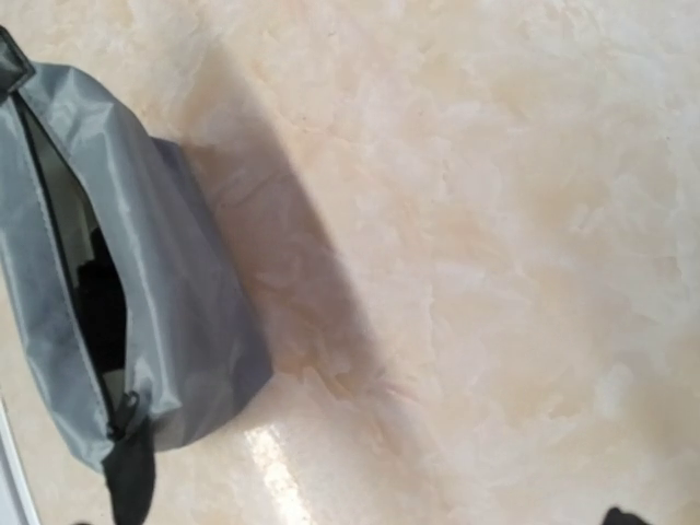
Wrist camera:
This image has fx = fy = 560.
* **the surface at (65, 200) depth from viewpoint:** 25 centimetres
* **the surface at (242, 53) depth (from camera):** 32 centimetres
* **the surface at (662, 233) z-depth:** 24 centimetres
* **the surface at (176, 334) camera range:** 21 centimetres
